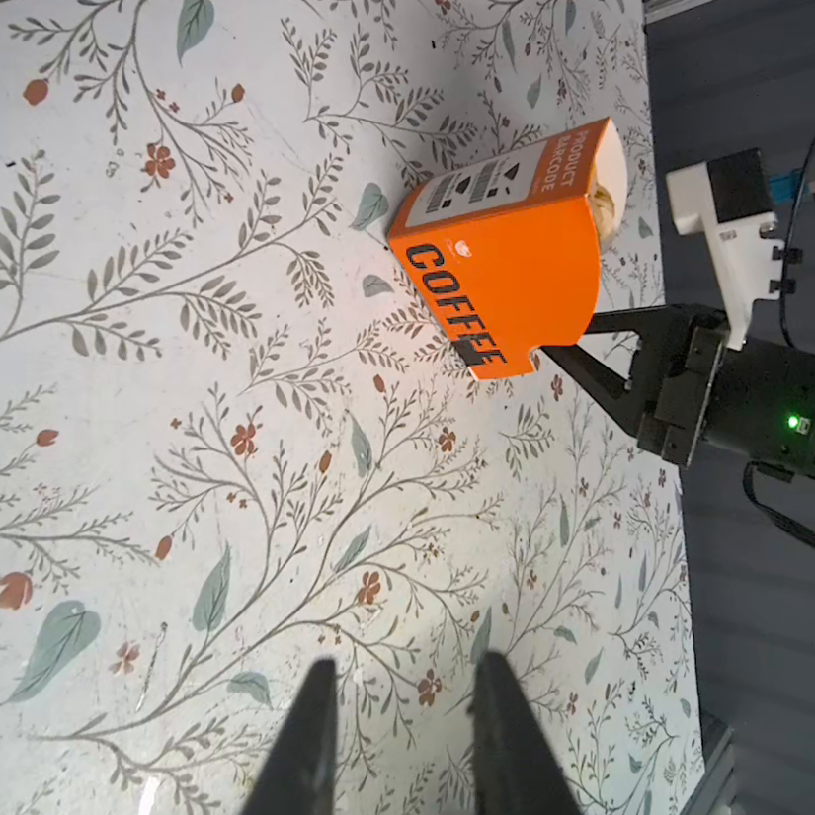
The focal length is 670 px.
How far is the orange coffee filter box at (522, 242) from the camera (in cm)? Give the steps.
Physical span ≈ 9.6 cm
Opposite edges: (493, 157), (557, 344)
Span in the image = √((557 - 493)² + (344 - 157)²) = 198 px
Distance from the camera = focal length × physical span / span in the image = 670 × 9.6 / 198 = 32.5 cm
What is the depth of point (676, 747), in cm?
59.5
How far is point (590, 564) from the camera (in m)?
0.503
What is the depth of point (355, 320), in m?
0.341
